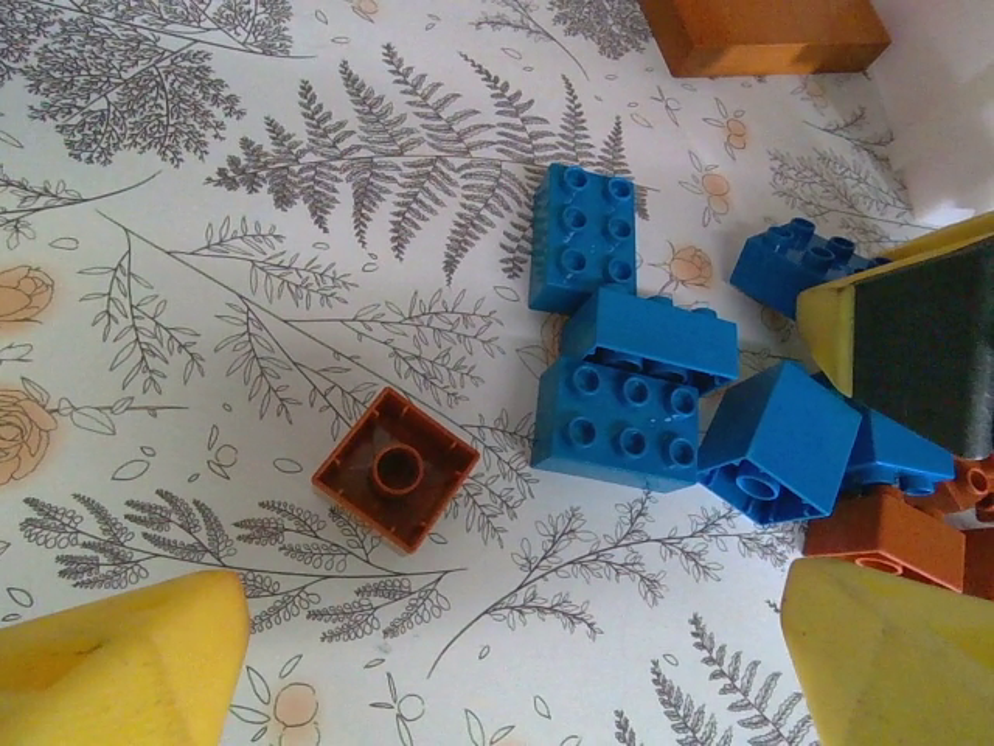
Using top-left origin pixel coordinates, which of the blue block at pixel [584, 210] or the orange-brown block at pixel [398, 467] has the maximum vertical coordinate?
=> The orange-brown block
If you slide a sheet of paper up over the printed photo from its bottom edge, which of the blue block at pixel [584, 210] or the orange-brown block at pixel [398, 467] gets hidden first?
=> The orange-brown block
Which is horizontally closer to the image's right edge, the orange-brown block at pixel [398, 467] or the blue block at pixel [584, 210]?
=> The blue block
